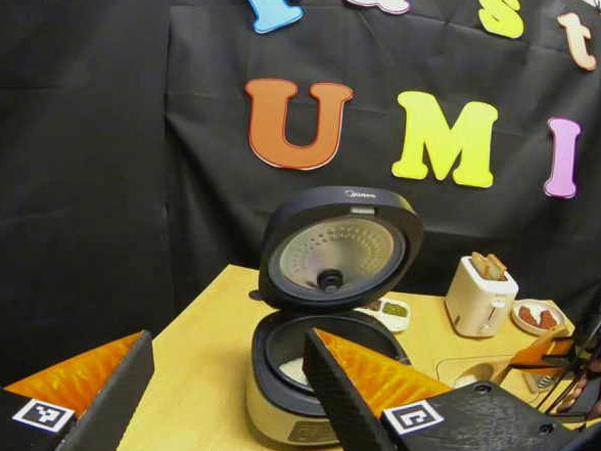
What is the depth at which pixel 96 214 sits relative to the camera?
2.453ft

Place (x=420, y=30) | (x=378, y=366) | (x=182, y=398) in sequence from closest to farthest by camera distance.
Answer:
(x=378, y=366) → (x=182, y=398) → (x=420, y=30)

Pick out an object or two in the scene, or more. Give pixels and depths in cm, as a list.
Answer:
- matt dark lid (338, 246): 45.7 cm
- wooden table (202, 418): 41.8 cm

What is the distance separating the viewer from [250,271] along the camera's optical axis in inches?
38.01

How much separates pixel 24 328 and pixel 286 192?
0.890m

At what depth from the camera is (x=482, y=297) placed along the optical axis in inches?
26.03

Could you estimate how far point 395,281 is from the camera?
1.670 feet

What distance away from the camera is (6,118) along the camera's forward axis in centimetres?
44.6

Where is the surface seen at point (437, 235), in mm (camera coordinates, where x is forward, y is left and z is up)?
(981, -442, -44)

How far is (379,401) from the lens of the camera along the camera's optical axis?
0.092m

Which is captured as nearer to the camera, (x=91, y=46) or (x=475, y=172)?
(x=91, y=46)

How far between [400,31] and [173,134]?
2.703ft

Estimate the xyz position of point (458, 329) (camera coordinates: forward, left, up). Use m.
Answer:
(0.720, -0.407, -0.301)

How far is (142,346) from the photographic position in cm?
12.4

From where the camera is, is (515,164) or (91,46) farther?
(515,164)

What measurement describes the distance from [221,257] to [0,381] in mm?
869

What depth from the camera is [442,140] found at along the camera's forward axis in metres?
0.916

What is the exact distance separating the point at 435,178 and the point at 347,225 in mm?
677
